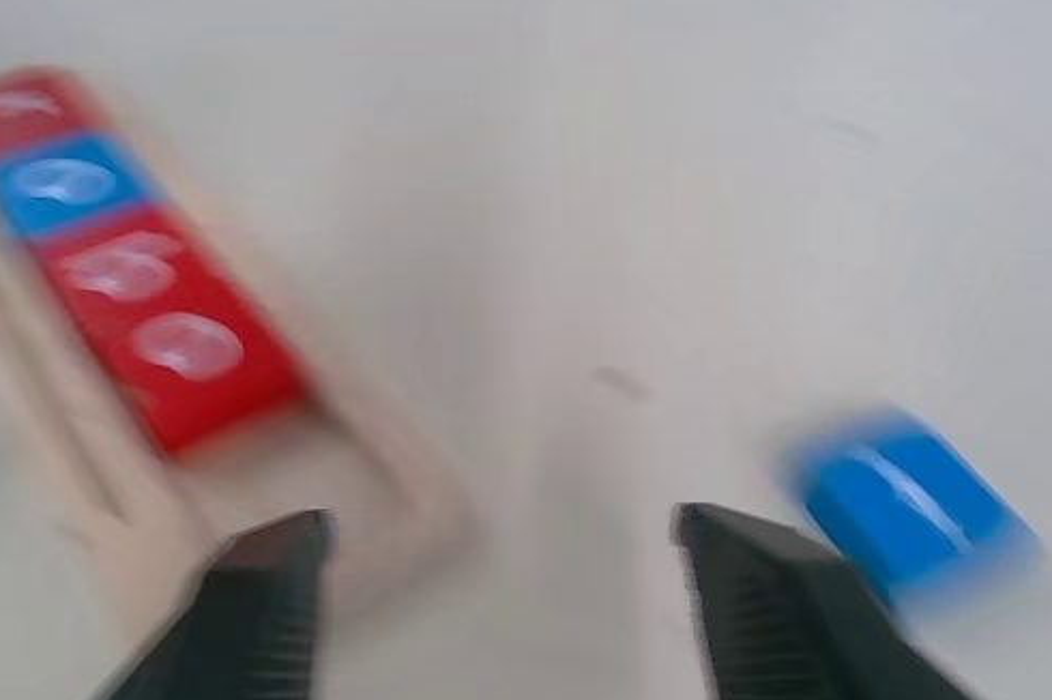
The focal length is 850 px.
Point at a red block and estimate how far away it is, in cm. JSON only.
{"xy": [198, 361], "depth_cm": 15.5}
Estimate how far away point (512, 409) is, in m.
0.168
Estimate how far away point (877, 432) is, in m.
0.157
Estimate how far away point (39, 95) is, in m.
0.200
